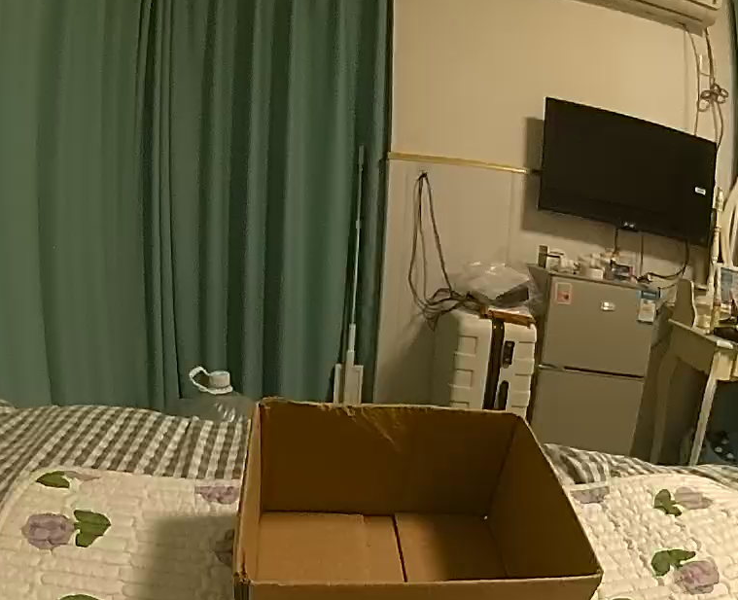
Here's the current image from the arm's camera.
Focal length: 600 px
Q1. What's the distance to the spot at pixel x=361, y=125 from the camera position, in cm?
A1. Roughly 227.0 cm from the viewpoint.

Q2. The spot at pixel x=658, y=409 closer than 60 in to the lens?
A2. no

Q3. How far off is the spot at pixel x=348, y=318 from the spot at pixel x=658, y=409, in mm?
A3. 1280 mm or so.

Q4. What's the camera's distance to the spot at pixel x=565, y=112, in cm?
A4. It's roughly 209.2 cm from the lens.

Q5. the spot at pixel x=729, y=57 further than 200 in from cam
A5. no

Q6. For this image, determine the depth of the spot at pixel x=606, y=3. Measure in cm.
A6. Maybe 210.4 cm.

